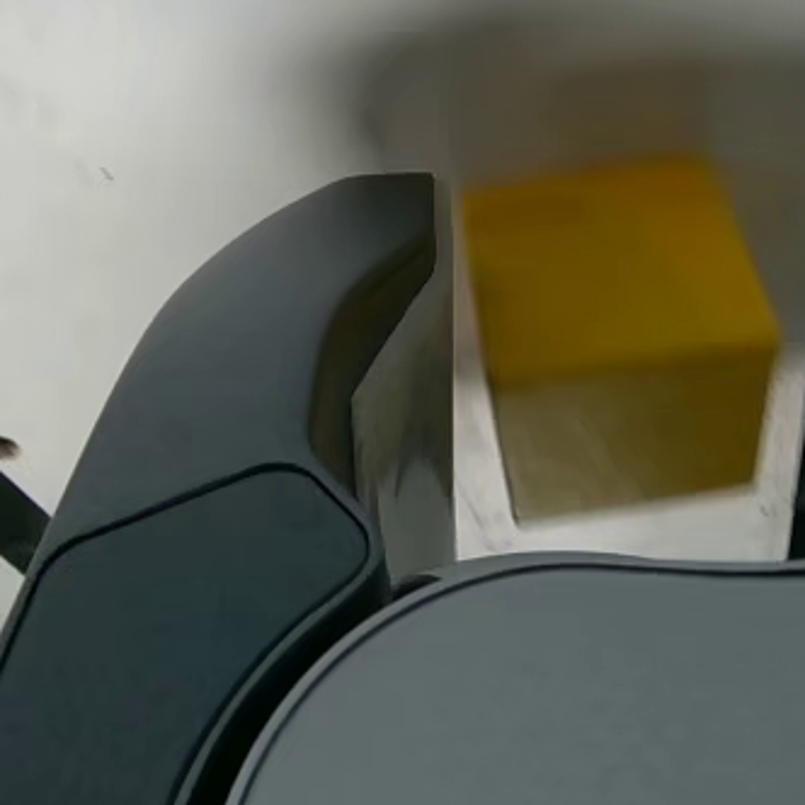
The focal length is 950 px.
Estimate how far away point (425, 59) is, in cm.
13.2
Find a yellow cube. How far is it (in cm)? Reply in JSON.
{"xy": [626, 316], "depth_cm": 12.2}
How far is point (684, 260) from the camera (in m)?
0.128
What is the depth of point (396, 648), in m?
0.060
